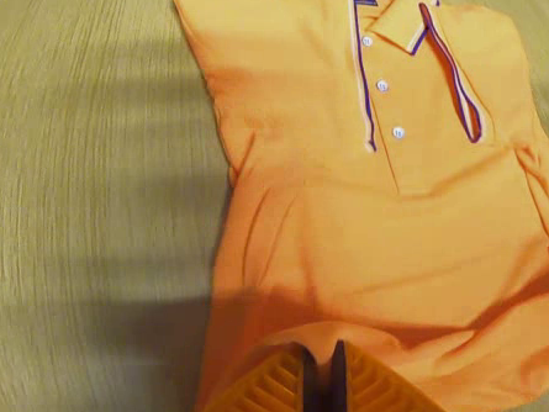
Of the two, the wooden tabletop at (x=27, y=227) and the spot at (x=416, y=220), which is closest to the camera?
The wooden tabletop at (x=27, y=227)

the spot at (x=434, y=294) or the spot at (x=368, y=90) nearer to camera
The spot at (x=434, y=294)

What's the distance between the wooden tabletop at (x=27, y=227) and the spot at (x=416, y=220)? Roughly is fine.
26 centimeters

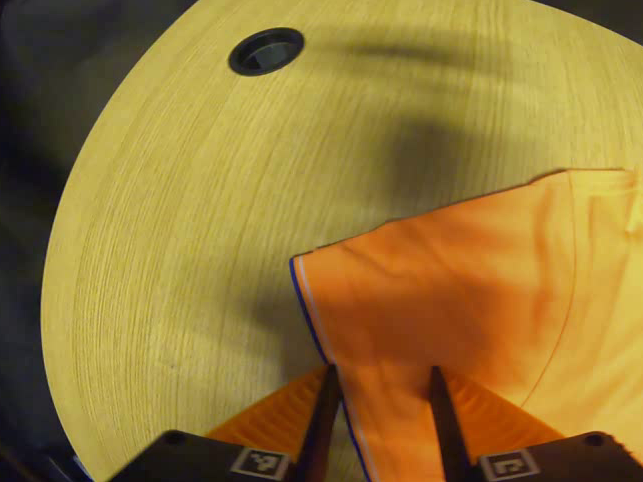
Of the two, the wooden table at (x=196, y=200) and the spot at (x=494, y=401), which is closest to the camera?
The spot at (x=494, y=401)

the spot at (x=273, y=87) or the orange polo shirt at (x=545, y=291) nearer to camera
The orange polo shirt at (x=545, y=291)

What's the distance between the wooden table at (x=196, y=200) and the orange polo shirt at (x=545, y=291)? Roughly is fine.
19 centimeters

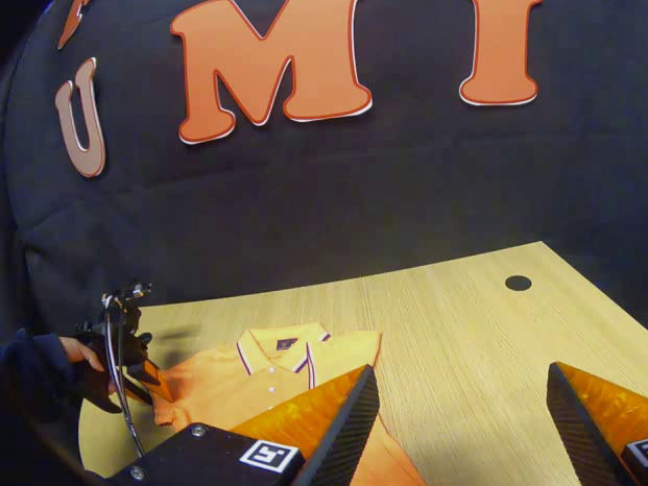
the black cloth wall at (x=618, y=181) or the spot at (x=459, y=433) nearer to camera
The spot at (x=459, y=433)

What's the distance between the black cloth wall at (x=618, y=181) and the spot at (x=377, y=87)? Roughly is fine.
61 centimeters

